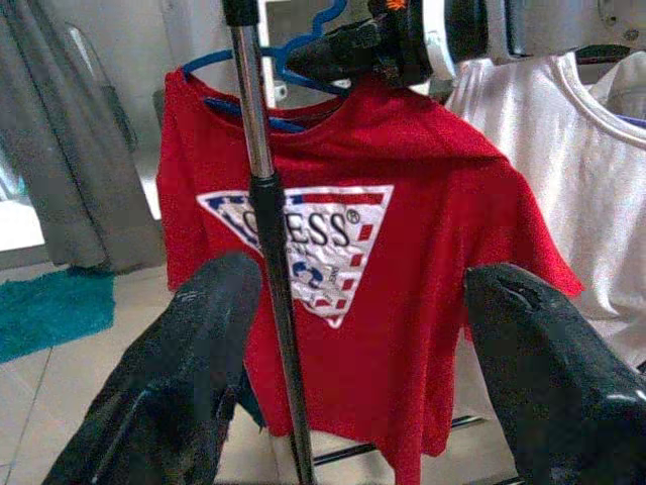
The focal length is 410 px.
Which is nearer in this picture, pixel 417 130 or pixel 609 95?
pixel 417 130

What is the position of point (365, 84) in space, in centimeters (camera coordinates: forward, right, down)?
(29.6, 2.9, -11.7)

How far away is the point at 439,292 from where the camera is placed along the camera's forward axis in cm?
40.3

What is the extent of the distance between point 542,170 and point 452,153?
0.25 m

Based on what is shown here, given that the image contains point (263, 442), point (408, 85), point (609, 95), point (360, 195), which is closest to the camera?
point (408, 85)

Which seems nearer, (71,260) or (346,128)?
(346,128)

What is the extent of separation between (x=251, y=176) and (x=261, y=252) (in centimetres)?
9.0

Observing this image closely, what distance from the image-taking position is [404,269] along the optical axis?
1.369ft

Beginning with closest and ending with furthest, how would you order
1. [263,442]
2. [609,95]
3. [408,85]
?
[408,85] < [609,95] < [263,442]

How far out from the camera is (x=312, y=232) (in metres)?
0.42

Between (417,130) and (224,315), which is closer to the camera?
(224,315)

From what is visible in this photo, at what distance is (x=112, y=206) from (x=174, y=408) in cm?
118.5

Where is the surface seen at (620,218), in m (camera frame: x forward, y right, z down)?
(0.474, 0.342, -0.033)

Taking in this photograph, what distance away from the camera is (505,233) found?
1.108 ft

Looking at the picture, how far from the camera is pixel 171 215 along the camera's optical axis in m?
0.50

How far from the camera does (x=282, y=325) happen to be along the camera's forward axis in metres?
0.49

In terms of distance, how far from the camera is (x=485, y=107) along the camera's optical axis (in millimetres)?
499

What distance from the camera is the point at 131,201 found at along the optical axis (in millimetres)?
1127

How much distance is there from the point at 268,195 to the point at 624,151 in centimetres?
40.0

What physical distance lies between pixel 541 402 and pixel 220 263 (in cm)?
6.8

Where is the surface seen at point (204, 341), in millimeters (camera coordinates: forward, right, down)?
(69, -20, 16)

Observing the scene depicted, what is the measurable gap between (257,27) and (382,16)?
0.09 m

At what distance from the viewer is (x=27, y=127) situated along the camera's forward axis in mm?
933
